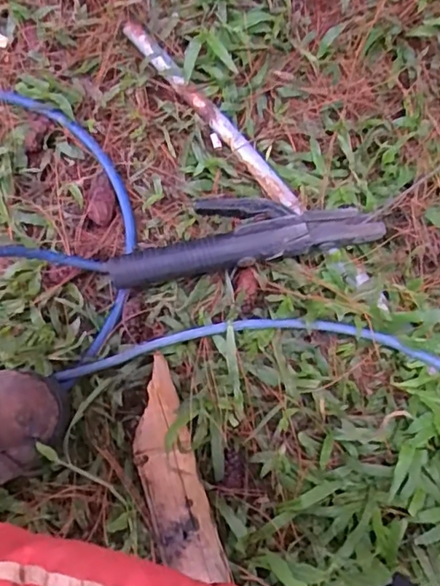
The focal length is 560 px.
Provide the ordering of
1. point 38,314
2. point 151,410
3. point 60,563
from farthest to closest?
point 38,314 > point 151,410 > point 60,563

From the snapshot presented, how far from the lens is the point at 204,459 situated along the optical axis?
0.549 meters

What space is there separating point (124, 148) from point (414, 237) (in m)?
0.333

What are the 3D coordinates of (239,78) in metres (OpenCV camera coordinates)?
(0.022, -0.246, 0.645)

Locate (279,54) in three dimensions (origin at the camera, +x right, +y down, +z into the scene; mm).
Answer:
(69, -277, 654)

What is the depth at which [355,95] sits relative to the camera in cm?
62.5

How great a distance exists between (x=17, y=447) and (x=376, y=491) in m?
0.338

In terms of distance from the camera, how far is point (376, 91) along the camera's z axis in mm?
626

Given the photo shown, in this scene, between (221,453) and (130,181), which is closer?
(221,453)

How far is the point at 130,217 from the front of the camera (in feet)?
2.041

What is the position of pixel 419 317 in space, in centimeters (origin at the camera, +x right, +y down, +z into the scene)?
(18.4, 2.2, 51.4)

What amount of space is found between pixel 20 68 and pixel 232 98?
25.2 cm

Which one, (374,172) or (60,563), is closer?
(60,563)

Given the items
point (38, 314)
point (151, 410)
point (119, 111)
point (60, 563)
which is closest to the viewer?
point (60, 563)

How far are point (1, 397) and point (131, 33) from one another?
43.8 cm

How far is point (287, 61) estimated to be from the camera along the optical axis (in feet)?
2.128

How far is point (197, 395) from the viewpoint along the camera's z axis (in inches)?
21.55

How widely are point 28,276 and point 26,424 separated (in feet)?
0.531

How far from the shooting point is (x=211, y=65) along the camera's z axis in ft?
2.102

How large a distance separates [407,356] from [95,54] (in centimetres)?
48.9

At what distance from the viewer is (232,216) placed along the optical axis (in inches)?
23.70

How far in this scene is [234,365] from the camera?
0.552m
